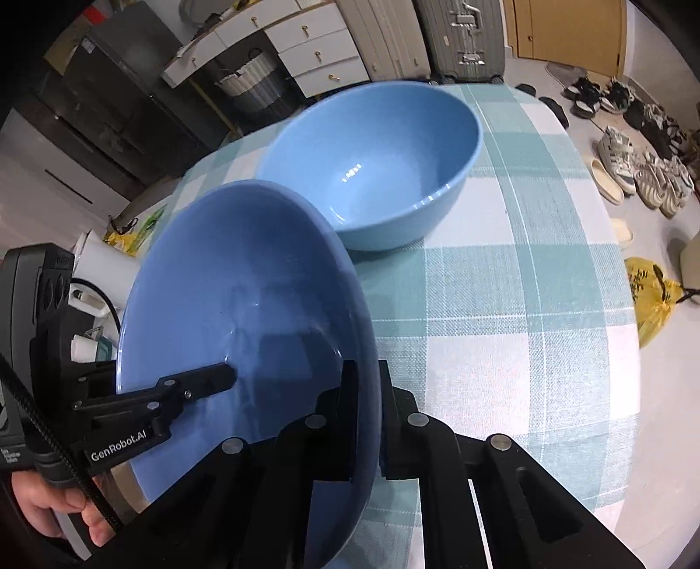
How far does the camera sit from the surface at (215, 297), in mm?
153
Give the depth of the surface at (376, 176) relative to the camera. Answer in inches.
9.5
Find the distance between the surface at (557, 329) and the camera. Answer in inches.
6.3
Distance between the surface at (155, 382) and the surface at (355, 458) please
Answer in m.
0.141
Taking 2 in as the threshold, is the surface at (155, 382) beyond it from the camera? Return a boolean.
true
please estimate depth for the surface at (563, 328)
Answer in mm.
158
